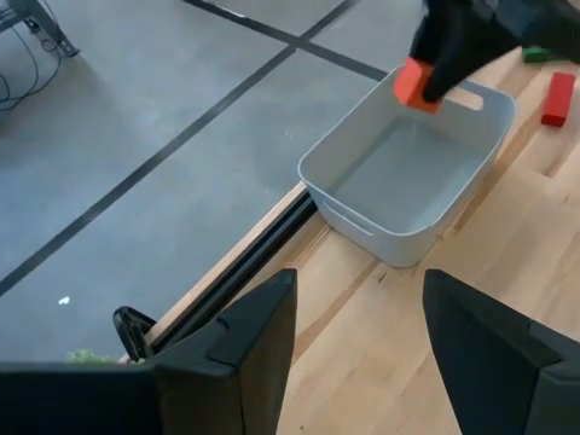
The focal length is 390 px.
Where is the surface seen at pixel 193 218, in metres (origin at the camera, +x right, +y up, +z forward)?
(-0.391, -0.003, 1.662)

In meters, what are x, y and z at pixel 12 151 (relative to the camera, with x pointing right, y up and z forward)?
(-1.465, 0.349, 2.230)

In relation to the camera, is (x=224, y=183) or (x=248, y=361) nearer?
(x=248, y=361)

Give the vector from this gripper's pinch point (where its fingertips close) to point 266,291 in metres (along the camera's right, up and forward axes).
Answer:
(-0.027, 0.003, -0.019)

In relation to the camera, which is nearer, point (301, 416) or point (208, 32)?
point (301, 416)

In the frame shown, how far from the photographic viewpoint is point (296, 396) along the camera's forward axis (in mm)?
334

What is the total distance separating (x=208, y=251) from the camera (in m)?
1.551

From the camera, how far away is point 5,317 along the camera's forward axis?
1.626 metres

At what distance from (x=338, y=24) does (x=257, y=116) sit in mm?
787

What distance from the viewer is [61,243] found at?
1770 millimetres

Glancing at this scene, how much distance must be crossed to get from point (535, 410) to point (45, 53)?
10.907ft

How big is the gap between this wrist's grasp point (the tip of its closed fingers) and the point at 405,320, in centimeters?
26.0

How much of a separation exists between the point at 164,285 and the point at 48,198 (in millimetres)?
867

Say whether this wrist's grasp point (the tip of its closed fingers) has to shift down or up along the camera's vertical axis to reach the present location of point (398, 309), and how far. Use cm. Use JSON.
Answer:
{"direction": "down", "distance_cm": 6.5}

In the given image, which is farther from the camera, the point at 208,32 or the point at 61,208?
the point at 208,32

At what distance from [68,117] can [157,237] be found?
3.685 feet

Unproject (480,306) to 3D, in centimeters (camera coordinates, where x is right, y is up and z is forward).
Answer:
(4.0, -1.9, 7.8)

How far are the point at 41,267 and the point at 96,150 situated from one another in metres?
0.646

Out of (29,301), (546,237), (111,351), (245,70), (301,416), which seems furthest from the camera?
(245,70)

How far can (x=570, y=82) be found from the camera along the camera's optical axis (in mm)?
431

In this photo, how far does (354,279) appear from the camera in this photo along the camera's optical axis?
1.241ft

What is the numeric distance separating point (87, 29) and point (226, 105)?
58.56 inches

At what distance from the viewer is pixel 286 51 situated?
216.1 cm

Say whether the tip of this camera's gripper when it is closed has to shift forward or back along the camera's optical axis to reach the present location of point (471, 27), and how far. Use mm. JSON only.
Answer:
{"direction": "forward", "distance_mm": 150}

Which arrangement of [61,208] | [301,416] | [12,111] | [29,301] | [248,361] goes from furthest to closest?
[12,111], [61,208], [29,301], [301,416], [248,361]

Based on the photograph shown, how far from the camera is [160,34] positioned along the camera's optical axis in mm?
2567

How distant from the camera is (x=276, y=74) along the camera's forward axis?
81.35 inches
